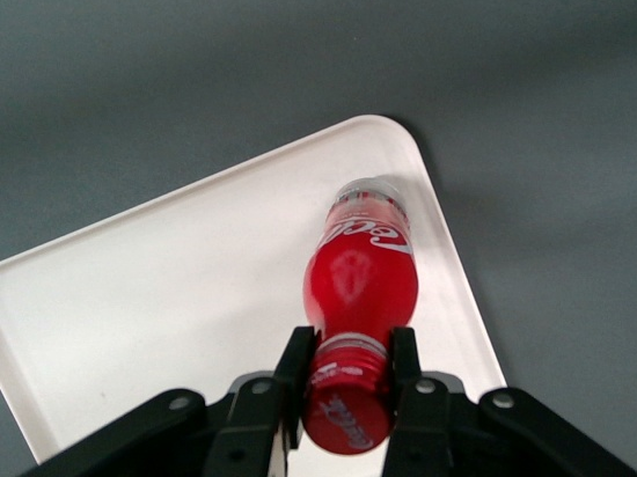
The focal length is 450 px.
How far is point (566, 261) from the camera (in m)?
0.307
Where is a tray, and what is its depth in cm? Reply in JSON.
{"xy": [176, 292], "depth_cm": 33.3}
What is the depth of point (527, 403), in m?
0.100
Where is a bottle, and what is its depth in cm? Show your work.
Pixel: (361, 273)
Edges: (307, 316), (410, 317)
Apparent size = sqrt((410 - 307)^2 + (317 - 316)^2) = 103 px
Physical size ≈ 3.9 cm
Depth = focal length * physical size / apparent size = 450 * 3.9 / 103 = 17.0 cm
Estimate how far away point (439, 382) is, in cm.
10.9
